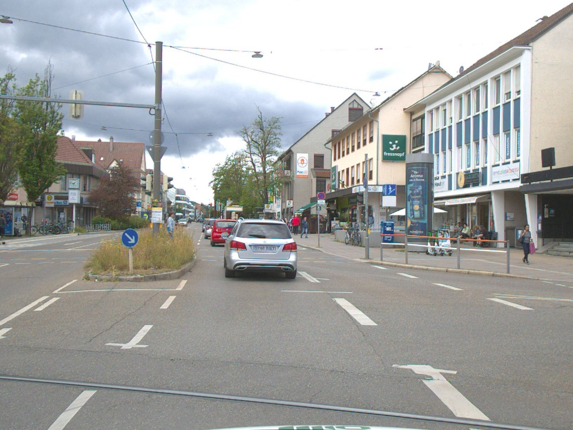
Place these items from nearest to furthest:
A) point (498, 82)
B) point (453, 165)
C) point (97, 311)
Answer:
point (97, 311) < point (498, 82) < point (453, 165)

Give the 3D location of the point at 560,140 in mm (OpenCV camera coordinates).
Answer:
(14180, -3683, 29720)

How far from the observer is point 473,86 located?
35424mm

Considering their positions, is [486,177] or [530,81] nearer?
[530,81]

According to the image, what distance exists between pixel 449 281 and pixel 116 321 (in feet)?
29.8

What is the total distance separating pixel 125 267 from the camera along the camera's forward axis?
14.5m

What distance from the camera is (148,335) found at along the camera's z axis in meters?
7.12

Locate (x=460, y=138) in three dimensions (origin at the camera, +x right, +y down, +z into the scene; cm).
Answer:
(1137, -475, 3762)

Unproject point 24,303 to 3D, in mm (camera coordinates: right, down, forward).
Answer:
(-4358, 1408, 9702)

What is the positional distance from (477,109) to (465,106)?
52.8 inches

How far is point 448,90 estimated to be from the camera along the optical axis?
39207 millimetres

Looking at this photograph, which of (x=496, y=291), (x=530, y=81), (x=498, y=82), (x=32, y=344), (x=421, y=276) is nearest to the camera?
(x=32, y=344)

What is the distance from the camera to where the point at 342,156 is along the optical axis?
59214mm

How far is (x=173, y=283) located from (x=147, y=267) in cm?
207

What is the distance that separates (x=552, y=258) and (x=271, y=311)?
1909cm

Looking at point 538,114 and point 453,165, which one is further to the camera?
point 453,165

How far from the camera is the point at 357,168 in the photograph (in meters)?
53.2

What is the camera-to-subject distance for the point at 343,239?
38300mm

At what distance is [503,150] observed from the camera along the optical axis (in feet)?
105

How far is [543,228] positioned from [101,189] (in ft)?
194

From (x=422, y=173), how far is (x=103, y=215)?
53.2m

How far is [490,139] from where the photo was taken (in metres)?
33.1

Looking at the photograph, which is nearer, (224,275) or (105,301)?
(105,301)
